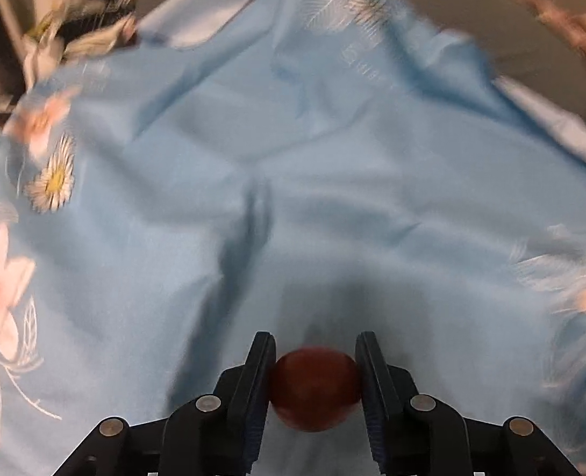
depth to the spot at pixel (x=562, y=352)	17.7 cm
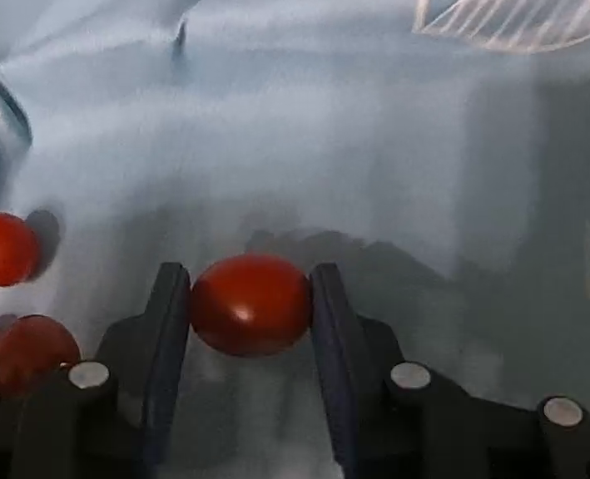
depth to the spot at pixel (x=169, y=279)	11.3 cm
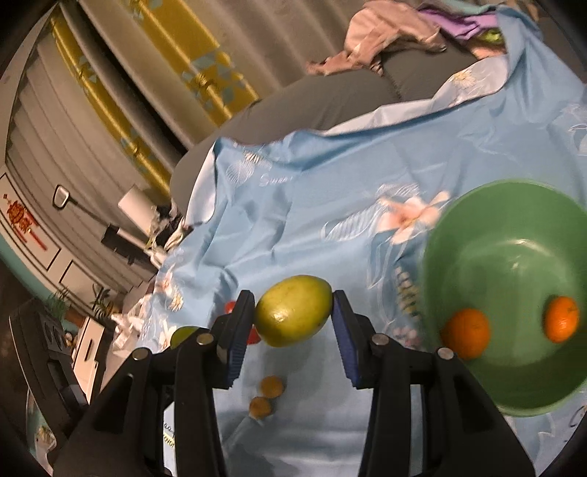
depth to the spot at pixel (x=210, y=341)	7.5 cm
